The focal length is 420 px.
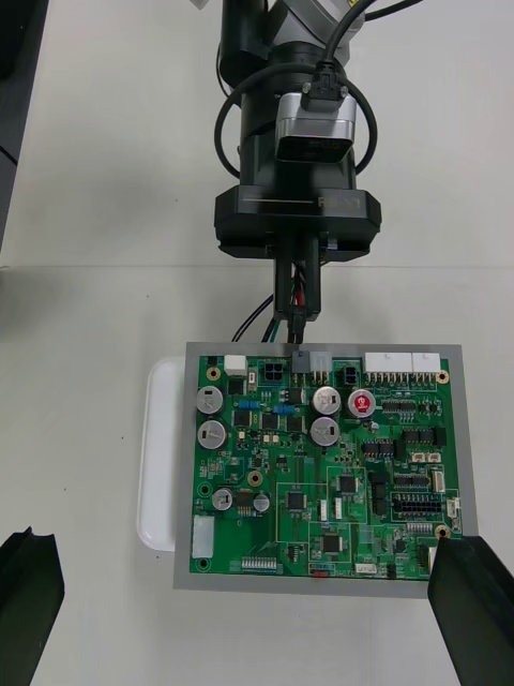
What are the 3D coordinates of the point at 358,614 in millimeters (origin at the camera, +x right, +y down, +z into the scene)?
(97, 246, 379)

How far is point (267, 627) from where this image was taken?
0.380 metres

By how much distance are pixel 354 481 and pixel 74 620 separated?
12.32 inches

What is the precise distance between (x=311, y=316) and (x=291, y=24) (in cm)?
20.3

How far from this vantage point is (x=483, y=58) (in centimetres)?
53.0

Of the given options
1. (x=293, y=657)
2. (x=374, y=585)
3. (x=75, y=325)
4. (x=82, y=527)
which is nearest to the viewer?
(x=374, y=585)

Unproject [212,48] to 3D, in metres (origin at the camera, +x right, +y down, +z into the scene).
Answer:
(-0.052, -0.395, 0.557)

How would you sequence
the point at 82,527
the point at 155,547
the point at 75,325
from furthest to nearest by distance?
the point at 75,325, the point at 82,527, the point at 155,547

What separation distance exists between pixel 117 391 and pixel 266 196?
26.8 cm

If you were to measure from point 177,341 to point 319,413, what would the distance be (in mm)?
229

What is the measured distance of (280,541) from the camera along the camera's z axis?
26.4 centimetres

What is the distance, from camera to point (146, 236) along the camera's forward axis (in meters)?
0.490

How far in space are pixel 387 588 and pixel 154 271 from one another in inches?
14.77

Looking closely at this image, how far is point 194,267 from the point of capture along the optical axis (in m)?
0.477

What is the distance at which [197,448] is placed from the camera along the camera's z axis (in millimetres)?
279

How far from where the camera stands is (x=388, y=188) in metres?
0.490

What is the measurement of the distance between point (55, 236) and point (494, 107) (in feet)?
1.823

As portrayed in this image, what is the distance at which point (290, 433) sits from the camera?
27.8 cm

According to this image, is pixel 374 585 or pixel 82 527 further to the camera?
pixel 82 527

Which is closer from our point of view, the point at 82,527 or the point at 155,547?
the point at 155,547

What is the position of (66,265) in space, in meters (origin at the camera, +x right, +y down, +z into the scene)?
(-0.214, -0.092, 0.487)

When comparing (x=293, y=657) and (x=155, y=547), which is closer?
(x=155, y=547)

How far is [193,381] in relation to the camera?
0.288 m
